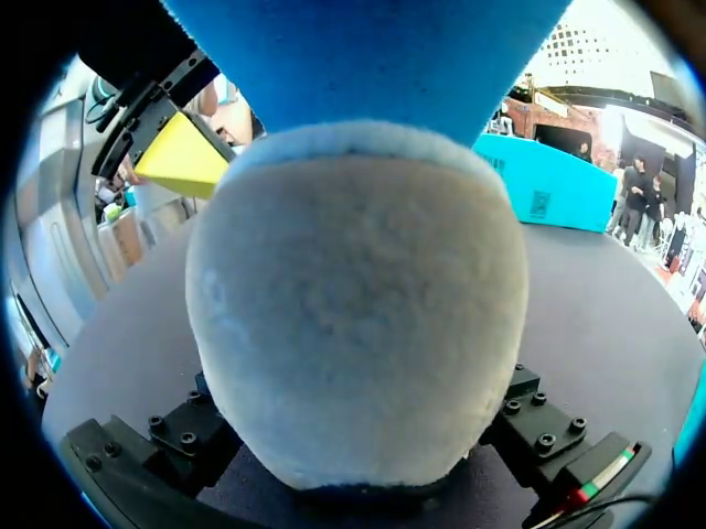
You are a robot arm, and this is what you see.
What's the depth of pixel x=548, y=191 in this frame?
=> 28.6 cm
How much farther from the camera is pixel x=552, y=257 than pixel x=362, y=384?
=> 19.4 cm
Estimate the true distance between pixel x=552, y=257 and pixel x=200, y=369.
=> 38.2 cm
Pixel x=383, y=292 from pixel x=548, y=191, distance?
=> 41.2 cm
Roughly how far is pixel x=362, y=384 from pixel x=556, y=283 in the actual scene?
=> 25.1 cm
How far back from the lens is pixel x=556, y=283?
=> 18.8 cm
